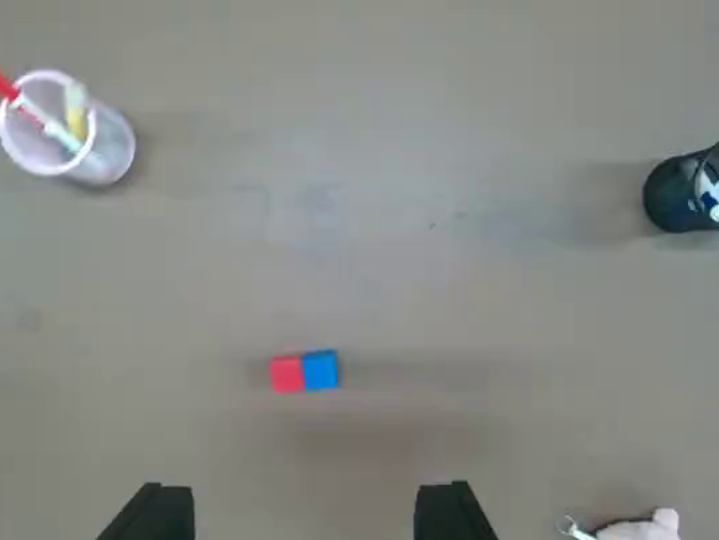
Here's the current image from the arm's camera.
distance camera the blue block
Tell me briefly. Around 22.2 in.
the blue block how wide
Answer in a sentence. I'd say 1.5 in.
